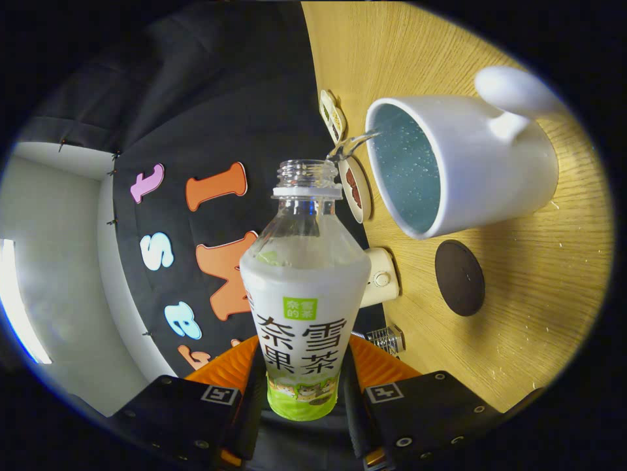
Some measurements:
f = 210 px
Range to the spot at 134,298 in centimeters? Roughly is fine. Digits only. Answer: 91
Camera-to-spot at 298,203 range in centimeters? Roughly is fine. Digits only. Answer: 9
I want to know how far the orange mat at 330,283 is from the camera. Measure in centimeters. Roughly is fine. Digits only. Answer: Orange mat not visible.
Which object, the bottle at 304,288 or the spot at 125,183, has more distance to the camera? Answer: spot at 125,183
